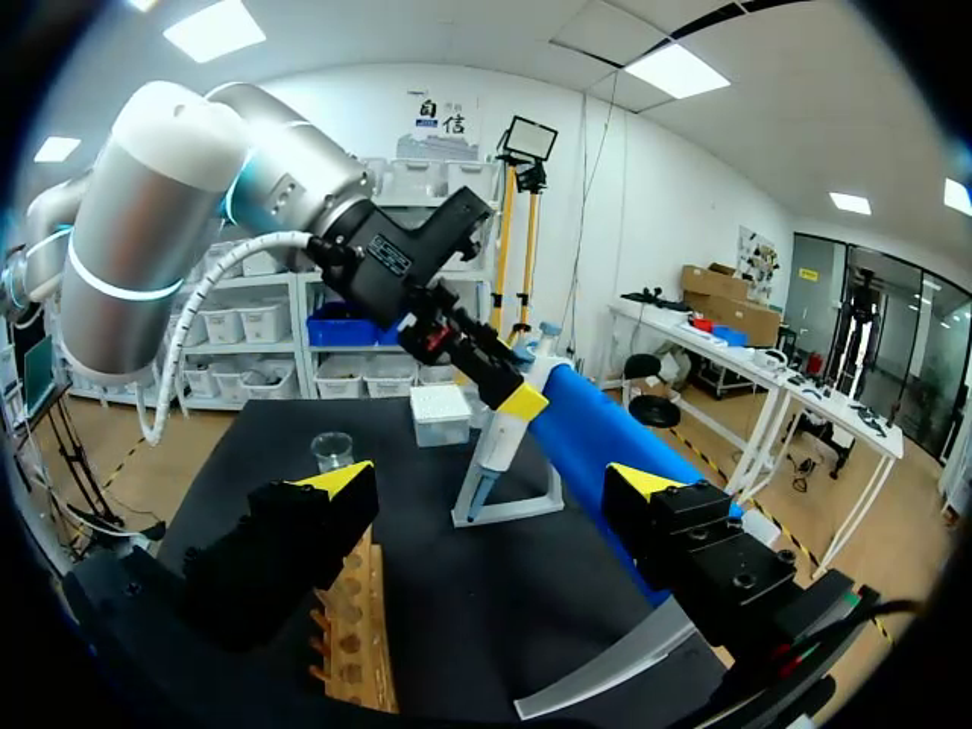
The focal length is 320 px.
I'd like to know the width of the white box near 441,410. 4.0 in
